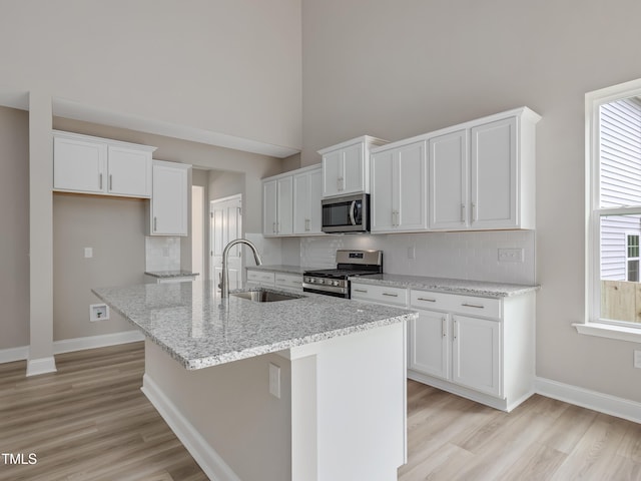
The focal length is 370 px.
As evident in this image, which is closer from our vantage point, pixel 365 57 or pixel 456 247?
pixel 456 247

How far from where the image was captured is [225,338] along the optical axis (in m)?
1.28

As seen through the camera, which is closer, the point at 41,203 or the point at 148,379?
the point at 148,379

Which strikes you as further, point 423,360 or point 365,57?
point 365,57

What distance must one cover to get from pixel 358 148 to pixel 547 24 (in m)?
1.86

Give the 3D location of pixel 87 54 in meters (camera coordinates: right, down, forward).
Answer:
(-2.34, -1.87, 3.73)

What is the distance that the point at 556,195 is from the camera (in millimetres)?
2869

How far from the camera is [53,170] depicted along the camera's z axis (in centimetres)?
372

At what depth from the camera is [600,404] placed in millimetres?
2617

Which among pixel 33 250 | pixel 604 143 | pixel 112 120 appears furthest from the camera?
pixel 112 120

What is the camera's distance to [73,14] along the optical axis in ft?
12.0

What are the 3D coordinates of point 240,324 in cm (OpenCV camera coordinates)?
(-32, 34, 149)

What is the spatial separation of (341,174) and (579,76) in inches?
88.2

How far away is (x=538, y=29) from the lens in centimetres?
296

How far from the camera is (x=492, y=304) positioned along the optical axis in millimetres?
2635

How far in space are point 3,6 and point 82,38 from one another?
606 millimetres

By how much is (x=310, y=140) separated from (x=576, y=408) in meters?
4.25

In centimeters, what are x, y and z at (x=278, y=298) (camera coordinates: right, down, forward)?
(-27, 38, 243)

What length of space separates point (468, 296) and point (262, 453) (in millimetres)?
1889

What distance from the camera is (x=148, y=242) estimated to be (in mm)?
4777

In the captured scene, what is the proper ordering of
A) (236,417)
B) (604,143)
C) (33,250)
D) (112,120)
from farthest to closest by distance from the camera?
(112,120)
(33,250)
(604,143)
(236,417)

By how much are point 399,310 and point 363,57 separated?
12.4ft

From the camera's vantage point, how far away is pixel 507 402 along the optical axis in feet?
8.62
